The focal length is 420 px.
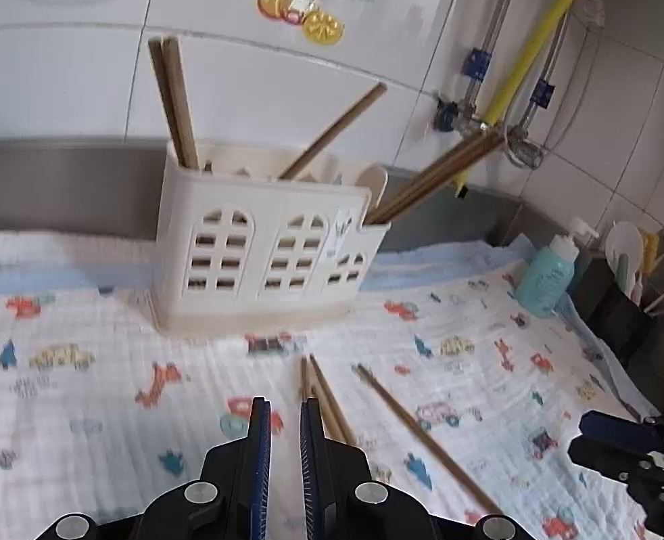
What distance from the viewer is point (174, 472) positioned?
21.7cm

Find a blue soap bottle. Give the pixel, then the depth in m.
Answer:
[548,278], 0.562 m

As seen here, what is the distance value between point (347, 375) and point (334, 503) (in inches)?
10.77

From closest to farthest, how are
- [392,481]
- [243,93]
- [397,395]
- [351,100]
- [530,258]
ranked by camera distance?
[392,481]
[397,395]
[243,93]
[351,100]
[530,258]

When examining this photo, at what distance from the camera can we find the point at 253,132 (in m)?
0.416

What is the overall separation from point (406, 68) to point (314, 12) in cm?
13.9

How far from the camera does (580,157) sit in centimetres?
60.6

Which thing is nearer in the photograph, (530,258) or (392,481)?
(392,481)

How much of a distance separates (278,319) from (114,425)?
169 mm

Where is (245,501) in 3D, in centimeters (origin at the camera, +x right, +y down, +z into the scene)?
(-1.7, 4.7, 7.3)

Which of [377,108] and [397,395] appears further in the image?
[377,108]

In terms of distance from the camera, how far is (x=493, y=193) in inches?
25.27

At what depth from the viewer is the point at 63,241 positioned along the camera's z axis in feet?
1.069

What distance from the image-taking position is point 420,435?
0.309m

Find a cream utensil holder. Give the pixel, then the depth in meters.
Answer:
[270, 248], 0.306 meters

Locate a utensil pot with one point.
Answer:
(652, 275)

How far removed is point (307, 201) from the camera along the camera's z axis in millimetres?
294

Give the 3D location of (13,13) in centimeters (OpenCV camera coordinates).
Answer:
(-25.4, -22.7, 22.2)

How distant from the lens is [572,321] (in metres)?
0.576

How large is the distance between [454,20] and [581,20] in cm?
31.0
